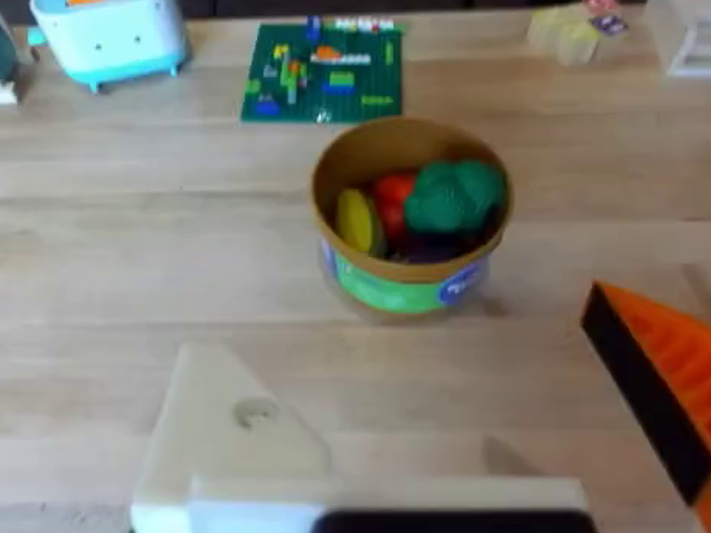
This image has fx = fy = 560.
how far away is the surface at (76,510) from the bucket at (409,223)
31.0 centimeters
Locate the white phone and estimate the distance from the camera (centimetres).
I don't see the white phone anywhere in the frame.
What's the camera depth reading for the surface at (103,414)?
41.6 centimeters
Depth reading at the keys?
I don't see any keys in this image.
